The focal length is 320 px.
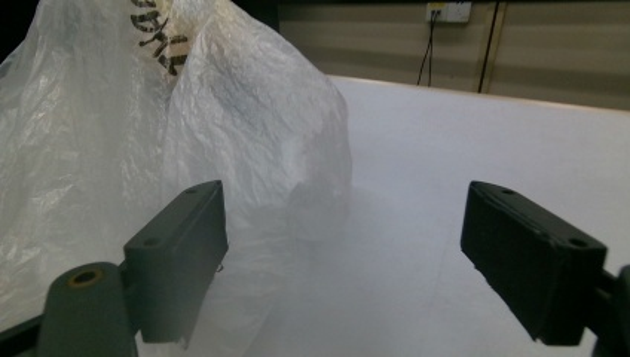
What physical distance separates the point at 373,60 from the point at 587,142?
4.664ft

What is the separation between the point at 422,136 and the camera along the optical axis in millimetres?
367

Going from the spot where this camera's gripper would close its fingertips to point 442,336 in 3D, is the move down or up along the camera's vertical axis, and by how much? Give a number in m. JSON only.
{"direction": "down", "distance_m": 0.079}

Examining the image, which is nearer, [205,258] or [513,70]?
[205,258]

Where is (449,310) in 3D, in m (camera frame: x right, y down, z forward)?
(0.078, 0.076, 0.185)

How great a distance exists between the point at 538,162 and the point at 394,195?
146 millimetres

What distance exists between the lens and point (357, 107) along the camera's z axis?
453mm

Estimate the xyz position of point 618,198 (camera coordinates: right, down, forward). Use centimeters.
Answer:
(23.7, 1.6, 25.0)

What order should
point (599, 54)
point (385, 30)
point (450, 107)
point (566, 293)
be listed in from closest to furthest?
1. point (566, 293)
2. point (450, 107)
3. point (599, 54)
4. point (385, 30)

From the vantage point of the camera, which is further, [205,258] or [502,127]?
[502,127]

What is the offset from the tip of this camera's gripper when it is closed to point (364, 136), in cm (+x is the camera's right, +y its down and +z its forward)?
(5.0, -5.6, 26.7)

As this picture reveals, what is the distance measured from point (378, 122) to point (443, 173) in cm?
12.8

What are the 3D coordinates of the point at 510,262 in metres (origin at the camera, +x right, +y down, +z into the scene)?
(0.048, 0.021, 0.078)

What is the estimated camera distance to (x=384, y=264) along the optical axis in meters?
0.219

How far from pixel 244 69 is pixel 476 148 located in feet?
0.881

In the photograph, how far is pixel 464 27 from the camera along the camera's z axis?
4.477ft

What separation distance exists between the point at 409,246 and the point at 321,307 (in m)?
0.077

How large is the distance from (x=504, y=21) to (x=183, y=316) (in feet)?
5.264

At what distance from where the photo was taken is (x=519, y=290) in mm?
75

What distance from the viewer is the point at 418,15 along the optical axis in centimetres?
142.8

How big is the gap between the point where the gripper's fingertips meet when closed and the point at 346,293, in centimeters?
11.1

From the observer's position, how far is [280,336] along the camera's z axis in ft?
0.599

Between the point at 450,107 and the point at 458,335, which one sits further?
the point at 450,107

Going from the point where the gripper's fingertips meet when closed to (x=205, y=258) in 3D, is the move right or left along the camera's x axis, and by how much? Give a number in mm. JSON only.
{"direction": "left", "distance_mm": 36}

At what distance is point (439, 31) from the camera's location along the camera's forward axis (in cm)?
142.2

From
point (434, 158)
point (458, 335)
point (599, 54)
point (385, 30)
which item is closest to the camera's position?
point (458, 335)

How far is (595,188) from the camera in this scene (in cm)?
26.4
